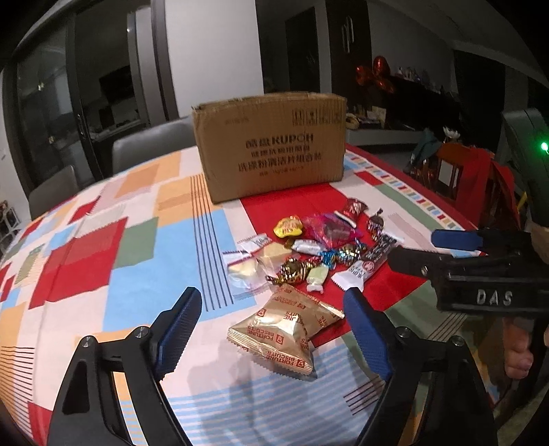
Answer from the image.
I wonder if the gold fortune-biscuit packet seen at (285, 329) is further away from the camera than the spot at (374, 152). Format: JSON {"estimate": false}
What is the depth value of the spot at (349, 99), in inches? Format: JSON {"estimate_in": 83.9}
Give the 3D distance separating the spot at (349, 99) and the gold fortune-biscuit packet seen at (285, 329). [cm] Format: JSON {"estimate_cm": 282.4}
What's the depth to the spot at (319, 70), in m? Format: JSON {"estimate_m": 2.089}
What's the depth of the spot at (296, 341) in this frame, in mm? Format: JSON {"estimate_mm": 131}
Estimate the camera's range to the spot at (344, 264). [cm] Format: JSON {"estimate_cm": 21.6}
